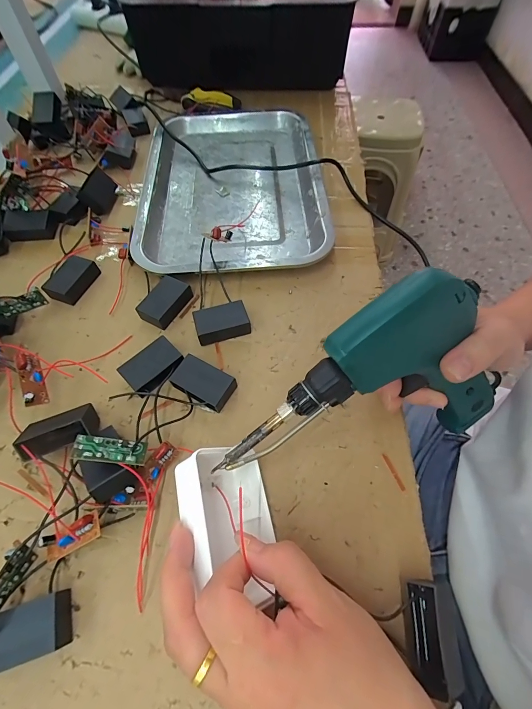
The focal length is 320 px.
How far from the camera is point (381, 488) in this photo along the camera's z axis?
231 millimetres

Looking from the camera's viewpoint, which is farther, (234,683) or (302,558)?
(302,558)

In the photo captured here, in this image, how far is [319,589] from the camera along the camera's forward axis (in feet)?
0.519

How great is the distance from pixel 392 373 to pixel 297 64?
22.42 inches

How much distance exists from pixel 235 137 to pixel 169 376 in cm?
39.1

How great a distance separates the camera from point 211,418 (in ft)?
0.852

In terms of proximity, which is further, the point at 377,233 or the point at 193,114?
the point at 377,233

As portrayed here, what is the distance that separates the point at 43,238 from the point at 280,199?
276 mm

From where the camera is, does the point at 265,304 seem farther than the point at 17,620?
Yes

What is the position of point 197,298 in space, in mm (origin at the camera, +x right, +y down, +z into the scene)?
(-67, -56, 318)

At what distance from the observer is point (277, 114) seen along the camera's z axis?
0.464m

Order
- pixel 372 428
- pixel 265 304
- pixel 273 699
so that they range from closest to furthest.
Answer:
pixel 273 699 < pixel 372 428 < pixel 265 304

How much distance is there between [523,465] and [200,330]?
0.256 meters

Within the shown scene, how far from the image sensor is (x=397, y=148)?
103.4cm

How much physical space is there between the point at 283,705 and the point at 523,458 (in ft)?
0.654

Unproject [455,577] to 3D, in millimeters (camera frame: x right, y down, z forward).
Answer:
(158, 186, 267)

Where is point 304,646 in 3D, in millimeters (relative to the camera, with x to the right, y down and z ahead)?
(16, 124, 136)

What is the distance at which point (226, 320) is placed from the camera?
285mm

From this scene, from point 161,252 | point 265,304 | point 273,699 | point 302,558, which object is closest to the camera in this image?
point 273,699

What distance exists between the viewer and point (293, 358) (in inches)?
11.24

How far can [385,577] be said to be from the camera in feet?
0.677

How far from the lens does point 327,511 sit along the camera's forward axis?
0.225 m

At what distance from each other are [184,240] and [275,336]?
16.2 cm
